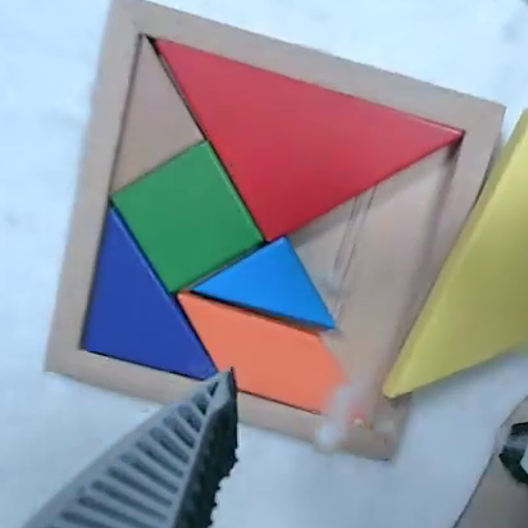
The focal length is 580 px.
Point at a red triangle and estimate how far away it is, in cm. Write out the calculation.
Pixel: (291, 128)
Edge pixels: (264, 236), (310, 83)
Apparent size = sqrt((310 - 264)^2 + (236 - 83)^2) = 160 px
True size: about 4.7 cm
Distance from the camera = focal length * true size / apparent size = 580 * 4.7 / 160 = 17.0 cm
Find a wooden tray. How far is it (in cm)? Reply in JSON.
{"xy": [81, 227], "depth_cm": 18.2}
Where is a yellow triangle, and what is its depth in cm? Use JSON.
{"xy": [496, 277], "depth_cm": 17.6}
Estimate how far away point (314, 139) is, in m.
0.175
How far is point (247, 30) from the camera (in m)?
0.169
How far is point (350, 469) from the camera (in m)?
0.205
